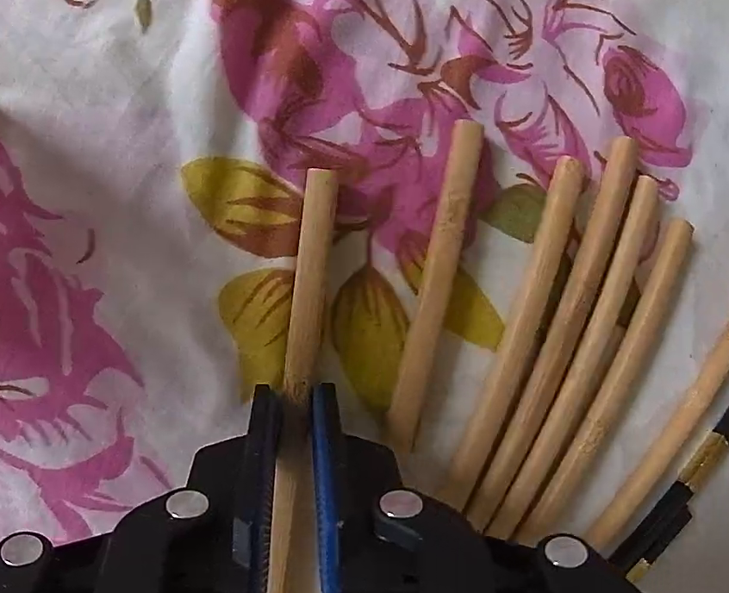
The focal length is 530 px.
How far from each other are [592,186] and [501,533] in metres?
0.10

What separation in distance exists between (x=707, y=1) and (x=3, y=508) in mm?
284

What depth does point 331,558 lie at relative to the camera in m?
0.07

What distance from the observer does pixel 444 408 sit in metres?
0.13

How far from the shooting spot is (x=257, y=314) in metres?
0.13

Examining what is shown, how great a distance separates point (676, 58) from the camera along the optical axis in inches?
5.46

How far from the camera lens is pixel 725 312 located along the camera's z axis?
0.14 meters

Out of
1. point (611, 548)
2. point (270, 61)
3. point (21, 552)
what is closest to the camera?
point (21, 552)

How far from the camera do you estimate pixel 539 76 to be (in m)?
0.13

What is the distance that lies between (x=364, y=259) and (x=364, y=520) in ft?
0.22

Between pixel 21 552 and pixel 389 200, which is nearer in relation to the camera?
pixel 21 552

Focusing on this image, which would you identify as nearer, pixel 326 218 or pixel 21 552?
pixel 21 552

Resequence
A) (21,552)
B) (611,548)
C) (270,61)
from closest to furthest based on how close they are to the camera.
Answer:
(21,552), (270,61), (611,548)

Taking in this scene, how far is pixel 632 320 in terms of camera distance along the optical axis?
138 millimetres

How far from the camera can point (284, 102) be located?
12.3 centimetres

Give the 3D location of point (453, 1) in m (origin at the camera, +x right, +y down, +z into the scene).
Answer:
(0.027, -0.080, 0.129)

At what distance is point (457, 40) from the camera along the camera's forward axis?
13.0cm

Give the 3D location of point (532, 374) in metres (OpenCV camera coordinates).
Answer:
(0.044, 0.020, 0.134)

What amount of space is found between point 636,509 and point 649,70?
13.5 cm

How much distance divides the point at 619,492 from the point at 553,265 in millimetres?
74

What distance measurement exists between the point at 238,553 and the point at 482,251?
9.2 cm

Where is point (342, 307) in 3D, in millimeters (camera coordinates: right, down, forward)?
(-5, 3, 129)

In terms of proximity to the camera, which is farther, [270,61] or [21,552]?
[270,61]
